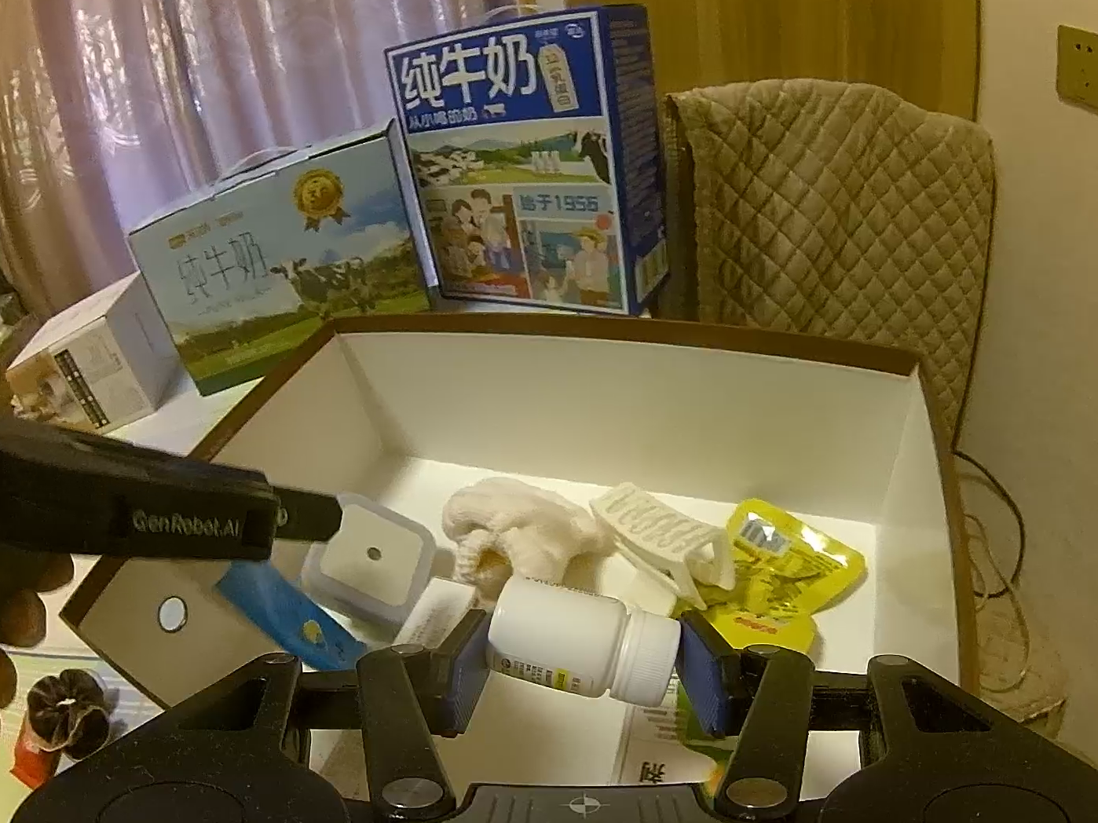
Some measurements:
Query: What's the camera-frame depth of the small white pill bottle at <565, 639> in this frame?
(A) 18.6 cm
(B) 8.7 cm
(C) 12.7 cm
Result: C
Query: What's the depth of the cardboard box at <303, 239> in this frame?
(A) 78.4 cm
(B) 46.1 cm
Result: B
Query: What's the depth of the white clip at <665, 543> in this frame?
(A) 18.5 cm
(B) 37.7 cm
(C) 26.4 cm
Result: C
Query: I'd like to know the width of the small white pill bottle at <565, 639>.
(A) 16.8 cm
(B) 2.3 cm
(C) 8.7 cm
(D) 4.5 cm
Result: B
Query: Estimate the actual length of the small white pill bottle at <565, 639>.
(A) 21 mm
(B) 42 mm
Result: B
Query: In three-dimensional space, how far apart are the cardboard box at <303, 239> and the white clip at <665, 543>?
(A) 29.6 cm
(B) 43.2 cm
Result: B
